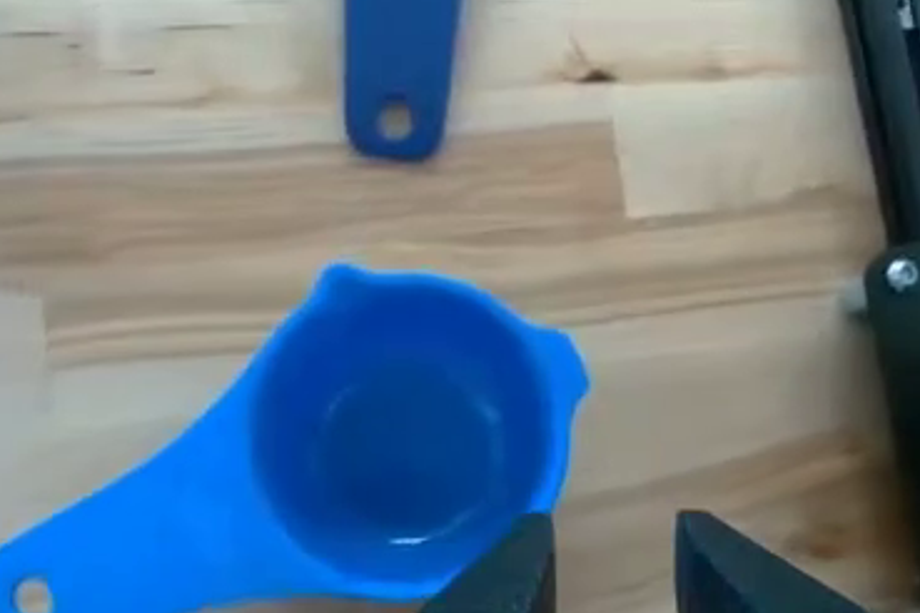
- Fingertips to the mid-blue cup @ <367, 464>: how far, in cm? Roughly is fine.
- Distance from the claw tips to the mid-blue cup @ <367, 464> is estimated at 11 centimetres.
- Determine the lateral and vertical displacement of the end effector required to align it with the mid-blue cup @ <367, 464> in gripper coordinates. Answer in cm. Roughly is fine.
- In the gripper frame, pointing the fingers straight at the mid-blue cup @ <367, 464> calls for a shift of 5 centimetres to the left and 3 centimetres down.
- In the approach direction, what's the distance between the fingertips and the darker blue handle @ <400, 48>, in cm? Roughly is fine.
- Along the tool axis, the darker blue handle @ <400, 48> sits beyond the tool tip by 16 centimetres.
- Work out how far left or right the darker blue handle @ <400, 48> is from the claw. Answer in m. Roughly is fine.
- Lining my fingers up with the darker blue handle @ <400, 48> takes a sideways move of 0.05 metres to the left.
